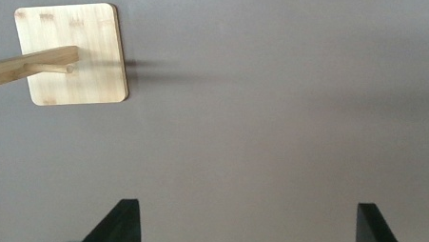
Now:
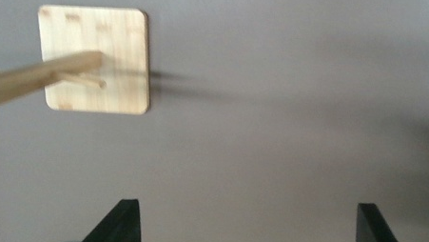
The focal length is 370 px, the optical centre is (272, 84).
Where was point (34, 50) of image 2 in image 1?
[15, 51]
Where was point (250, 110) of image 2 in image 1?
[223, 89]
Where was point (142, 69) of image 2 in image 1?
[117, 59]
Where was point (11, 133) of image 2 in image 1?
[3, 133]
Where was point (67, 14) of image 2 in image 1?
[41, 14]
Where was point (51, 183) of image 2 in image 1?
[45, 177]
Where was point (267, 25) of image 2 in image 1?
[230, 6]
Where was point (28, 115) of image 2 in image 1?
[16, 114]
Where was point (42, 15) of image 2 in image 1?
[18, 17]
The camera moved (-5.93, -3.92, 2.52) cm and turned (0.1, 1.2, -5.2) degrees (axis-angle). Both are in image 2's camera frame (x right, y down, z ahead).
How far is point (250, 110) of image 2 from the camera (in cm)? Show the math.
Match in image 1: (223, 89)
Lens distortion: small
Corrected for the turn = (223, 89) rotated by (-0.1, -1.2, 5.2) degrees = (215, 85)
Parallax in x = 215 − 250 = -35 px
Pixels from centre = 215 − 272 = -57 px
Depth = (focal length × move right − pixels from centre × move ahead) ÷ parallax = (370 × (-5.93) − (-57) × 2.52) ÷ (-35) = (-2194.1 − (-143.64)) ÷ (-35) = -2050.46 ÷ (-35) = 58.6 cm
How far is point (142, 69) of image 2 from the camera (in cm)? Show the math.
Match in image 1: (117, 59)
Lens distortion: small
Corrected for the turn = (117, 59) rotated by (-0.1, -1.2, 5.2) degrees = (111, 45)
Parallax in x = 111 − 142 = -31 px
Pixels from centre = 111 − 272 = -161 px
Depth = (focal length × move right − pixels from centre × move ahead) ÷ parallax = (370 × (-5.93) − (-161) × 2.52) ÷ (-31) = (-2194.1 − (-405.72)) ÷ (-31) = -1788.38 ÷ (-31) = 57.7 cm
